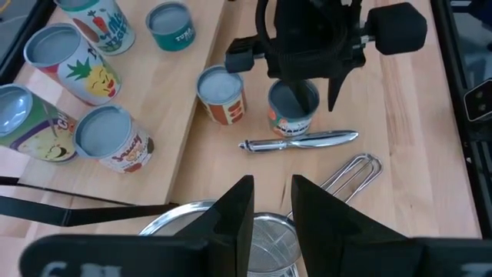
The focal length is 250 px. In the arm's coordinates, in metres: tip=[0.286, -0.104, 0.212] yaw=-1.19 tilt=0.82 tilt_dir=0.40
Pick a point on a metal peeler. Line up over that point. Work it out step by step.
Metal peeler: at (299, 142)
Where the gripper would land: (261, 234)
Error right in the image ~ 0.055 m
Error up in the image ~ 0.120 m
Image right, in the arm's axes = (cos(yaw), sin(yaw)) = (cos(-1.19), sin(-1.19)) = (0.372, -0.928)
Image up, in the arm's axes = (-sin(yaw), cos(yaw)) = (0.928, 0.372)
Move = error right * image right + error up * image up = 0.055 * (0.372, -0.928) + 0.120 * (0.928, 0.372) = (0.132, -0.006) m
Target = tip + move = (0.286, -0.104) + (0.132, -0.006) = (0.418, -0.110) m
Distance to move = sqrt(0.132**2 + (-0.006)**2) = 0.132 m
Lined up before moving (within 0.02 m)? 0.132 >= 0.02, so no
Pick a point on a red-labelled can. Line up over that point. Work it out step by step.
Red-labelled can: at (223, 97)
Where the gripper would land: (261, 234)
Error right in the image ~ -0.046 m
Error up in the image ~ 0.169 m
Image right, in the arm's axes = (cos(yaw), sin(yaw)) = (cos(-1.19), sin(-1.19)) = (0.372, -0.928)
Image up, in the arm's axes = (-sin(yaw), cos(yaw)) = (0.928, 0.372)
Move = error right * image right + error up * image up = -0.046 * (0.372, -0.928) + 0.169 * (0.928, 0.372) = (0.140, 0.106) m
Target = tip + move = (0.286, -0.104) + (0.140, 0.106) = (0.426, 0.002) m
Distance to move = sqrt(0.140**2 + 0.106**2) = 0.176 m
Lined up before moving (within 0.02 m)? 0.176 >= 0.02, so no
